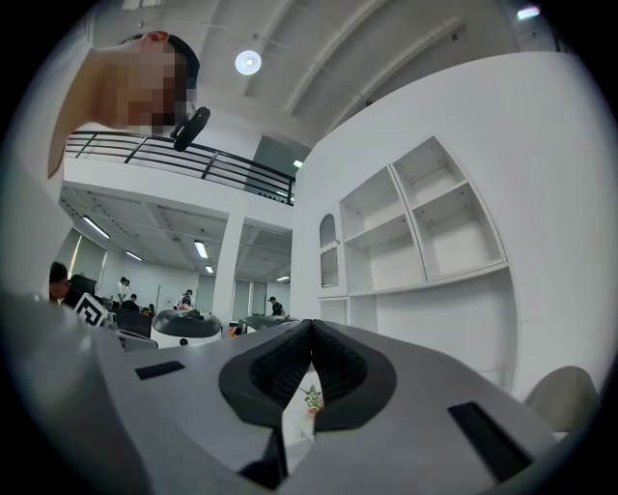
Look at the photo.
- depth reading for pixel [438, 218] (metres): 0.6
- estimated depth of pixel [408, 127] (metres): 0.8
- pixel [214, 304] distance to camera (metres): 1.4
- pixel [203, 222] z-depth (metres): 2.4
